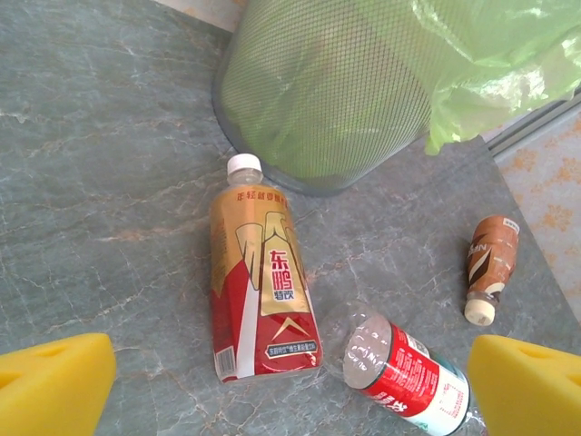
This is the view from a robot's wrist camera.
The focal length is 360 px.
the spot at pixel (224, 250) depth (from camera):
0.26 metres
the spot at pixel (489, 20) depth (from camera):
0.21 metres
the spot at pixel (377, 332) depth (from camera):
0.28 metres
the spot at pixel (260, 22) depth (from camera):
0.30 metres
the spot at pixel (126, 183) depth (from camera):
0.29 metres
the spot at pixel (345, 376) depth (from camera):
0.29 metres
